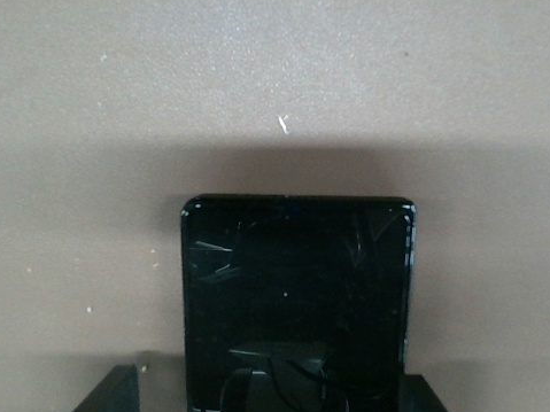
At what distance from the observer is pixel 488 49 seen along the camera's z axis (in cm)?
13.0

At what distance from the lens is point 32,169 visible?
149 mm

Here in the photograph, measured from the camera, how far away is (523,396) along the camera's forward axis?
0.147 m

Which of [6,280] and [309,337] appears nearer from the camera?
[309,337]

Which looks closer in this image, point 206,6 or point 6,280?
point 206,6

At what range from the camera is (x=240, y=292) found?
13.5 cm

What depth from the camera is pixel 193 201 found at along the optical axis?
133 millimetres

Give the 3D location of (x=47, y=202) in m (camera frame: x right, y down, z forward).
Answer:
(-0.074, -0.001, 0.150)

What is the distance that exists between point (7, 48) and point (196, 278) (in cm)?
9.2

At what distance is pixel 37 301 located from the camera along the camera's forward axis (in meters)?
0.156

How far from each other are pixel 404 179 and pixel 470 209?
0.077 feet

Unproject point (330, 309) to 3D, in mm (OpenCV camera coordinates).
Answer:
(17, 31, 134)

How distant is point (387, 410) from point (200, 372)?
2.39 inches

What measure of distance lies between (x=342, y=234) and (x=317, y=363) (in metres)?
0.042

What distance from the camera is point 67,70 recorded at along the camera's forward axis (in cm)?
14.2

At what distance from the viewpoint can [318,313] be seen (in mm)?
134

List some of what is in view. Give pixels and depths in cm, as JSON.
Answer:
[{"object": "black phone", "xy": [294, 319], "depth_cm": 13.5}]
